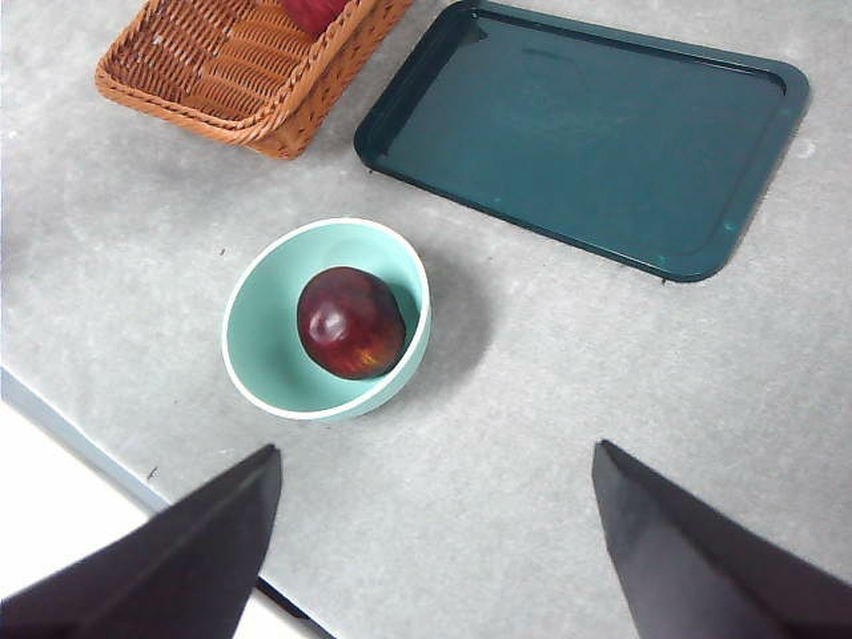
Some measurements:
- The bowl at (254, 334): left or right of the hand?
- left
- I need the approach-axis distance from the fingertips to the plum at (349, 321). Report lengths in mm. Roughly is fine.
- about 193 mm
- In the wrist camera's image, what's the vertical gap between the tray at (593, 133) and the gripper's pointing direction? Report lengths in mm. Roughly is fine.
- up 42 mm
- how far away is the tray at (593, 133) from the camera in this shot
Report lengths in mm. Roughly is fine.
- about 394 mm
- Tell me whether the tray at (593, 133) is left or right of the end effector.
- right
- Would the tool's pointing direction hit within 50 mm of the plum at (349, 321)? (yes/no)
- no
- What's the z-distance of the bowl at (254, 334) from the camera? Report lengths in mm. Roughly is fine.
- about 352 mm
